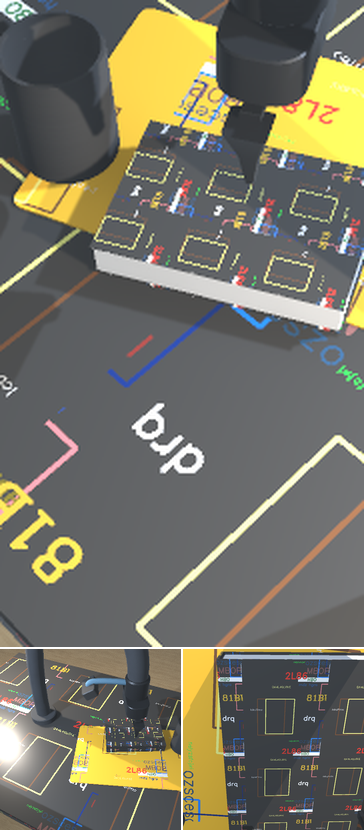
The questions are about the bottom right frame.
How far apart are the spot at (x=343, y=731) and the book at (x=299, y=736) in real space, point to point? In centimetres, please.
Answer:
Around 3.4 cm
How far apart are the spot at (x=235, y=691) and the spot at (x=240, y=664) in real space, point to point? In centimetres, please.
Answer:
Around 1.9 cm
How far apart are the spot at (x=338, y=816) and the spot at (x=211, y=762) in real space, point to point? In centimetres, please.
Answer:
Around 12.7 cm
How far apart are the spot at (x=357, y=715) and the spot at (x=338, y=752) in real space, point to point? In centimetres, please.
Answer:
Around 3.4 cm
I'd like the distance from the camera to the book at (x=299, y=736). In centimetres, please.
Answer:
Around 20.5 cm
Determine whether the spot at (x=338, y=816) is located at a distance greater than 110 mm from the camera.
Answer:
Yes
